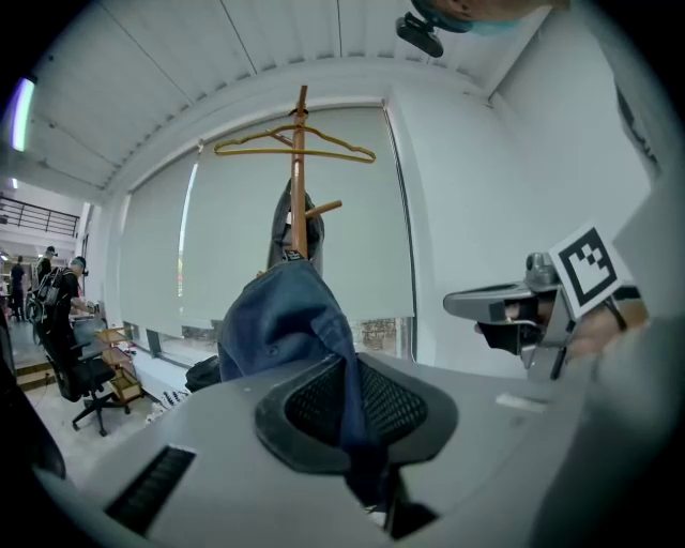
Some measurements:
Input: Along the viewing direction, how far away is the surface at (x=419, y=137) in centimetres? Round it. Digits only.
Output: 72
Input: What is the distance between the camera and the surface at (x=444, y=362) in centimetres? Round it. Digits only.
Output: 66
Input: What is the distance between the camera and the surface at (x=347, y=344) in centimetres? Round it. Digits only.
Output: 9
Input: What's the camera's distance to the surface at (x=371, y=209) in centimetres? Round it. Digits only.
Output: 93
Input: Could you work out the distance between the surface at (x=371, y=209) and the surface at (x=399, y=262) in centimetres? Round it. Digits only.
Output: 36
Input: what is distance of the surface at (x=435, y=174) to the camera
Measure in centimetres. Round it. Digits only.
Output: 70
